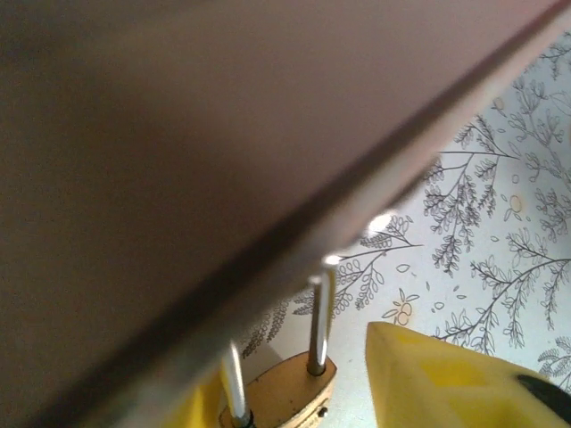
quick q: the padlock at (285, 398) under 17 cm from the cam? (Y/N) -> Y
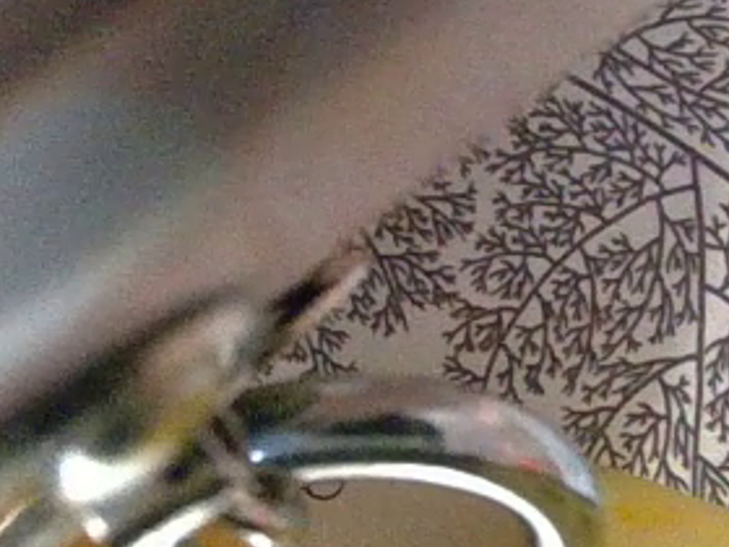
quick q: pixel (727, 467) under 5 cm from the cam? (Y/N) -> N
